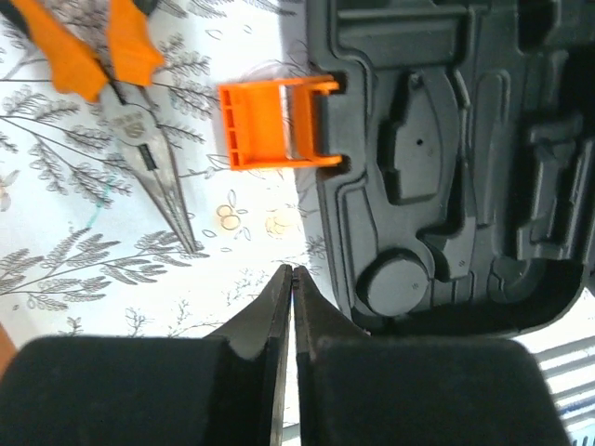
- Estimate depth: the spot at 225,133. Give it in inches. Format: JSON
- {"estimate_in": 6.3}
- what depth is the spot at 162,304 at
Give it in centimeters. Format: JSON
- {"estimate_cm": 18.4}
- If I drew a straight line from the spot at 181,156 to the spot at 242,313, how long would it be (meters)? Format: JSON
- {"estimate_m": 0.093}
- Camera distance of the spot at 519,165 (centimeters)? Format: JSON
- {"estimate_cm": 18.4}
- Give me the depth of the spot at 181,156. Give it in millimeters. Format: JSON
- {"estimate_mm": 161}
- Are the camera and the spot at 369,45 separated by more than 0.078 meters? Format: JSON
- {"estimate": true}
